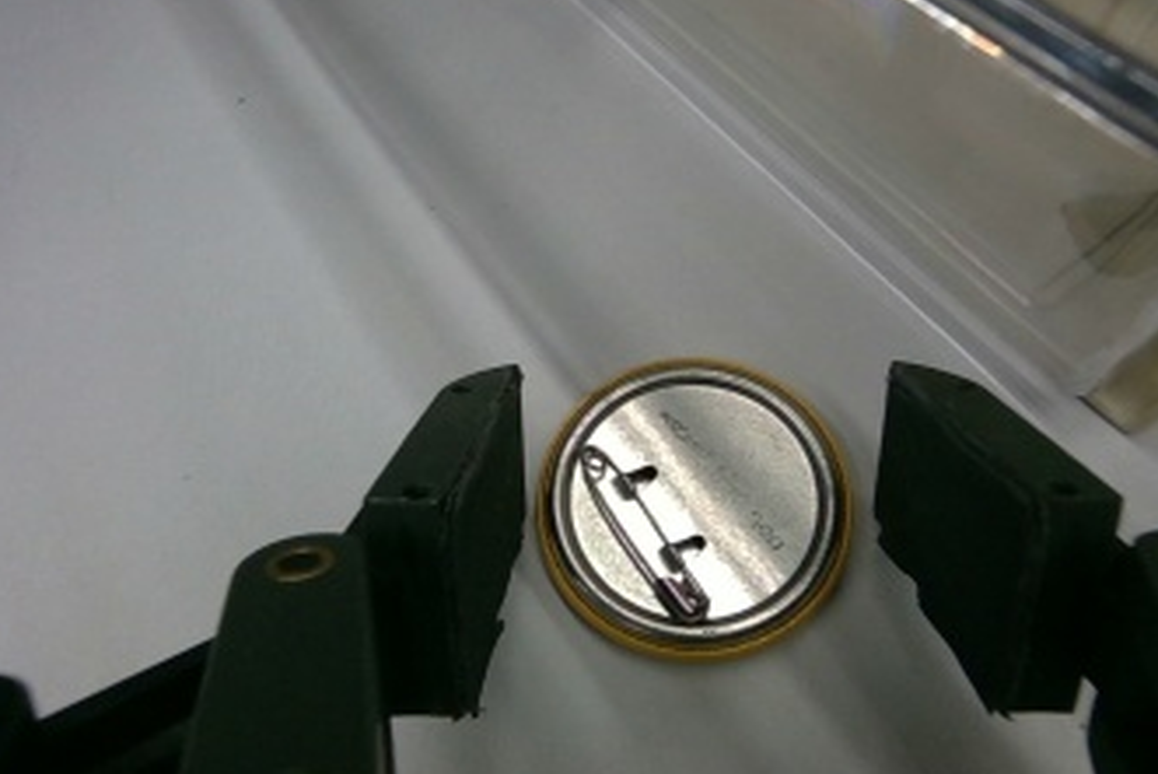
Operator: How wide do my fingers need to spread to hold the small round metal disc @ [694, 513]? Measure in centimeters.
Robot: approx. 4.3 cm
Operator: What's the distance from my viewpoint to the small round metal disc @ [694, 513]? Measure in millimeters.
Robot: approx. 105 mm
